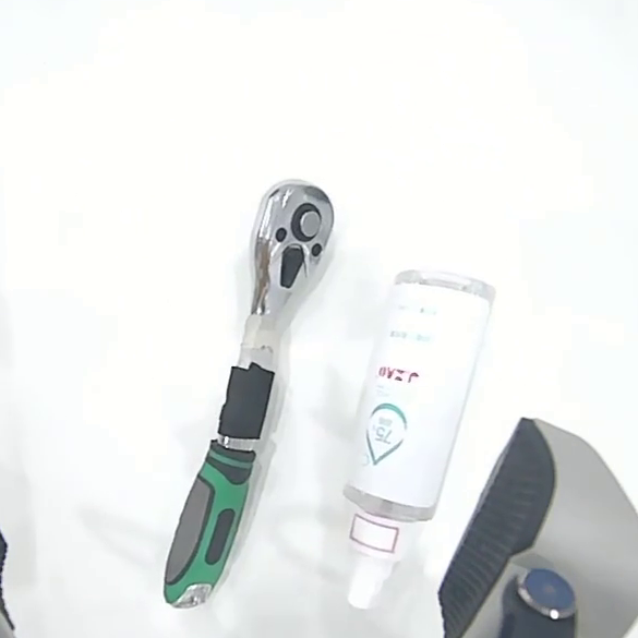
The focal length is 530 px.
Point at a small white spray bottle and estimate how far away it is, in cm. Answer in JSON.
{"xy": [417, 396], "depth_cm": 20.5}
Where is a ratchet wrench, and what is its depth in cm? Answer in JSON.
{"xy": [254, 396], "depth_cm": 23.6}
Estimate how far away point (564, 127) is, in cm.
21.1
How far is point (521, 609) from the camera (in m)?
0.076
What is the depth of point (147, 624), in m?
0.278
